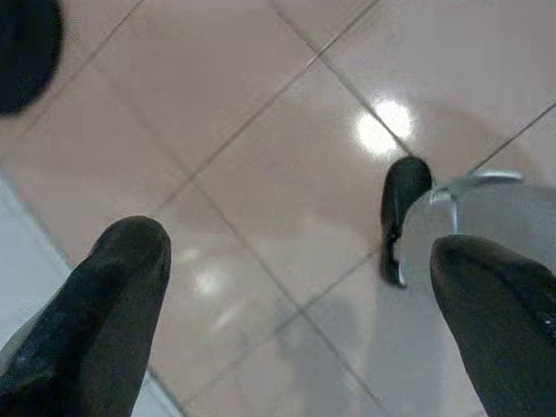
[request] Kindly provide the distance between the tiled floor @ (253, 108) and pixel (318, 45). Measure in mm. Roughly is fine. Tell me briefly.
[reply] The segment joining the tiled floor @ (253, 108) and pixel (318, 45) has a length of 137 mm.
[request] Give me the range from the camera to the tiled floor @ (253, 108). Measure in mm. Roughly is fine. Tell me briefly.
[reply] The distance between the lens and the tiled floor @ (253, 108) is 654 mm.
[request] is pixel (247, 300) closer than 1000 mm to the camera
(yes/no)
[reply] yes
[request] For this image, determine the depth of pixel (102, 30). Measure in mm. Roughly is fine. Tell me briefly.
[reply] The range from the camera to pixel (102, 30) is 710 mm.
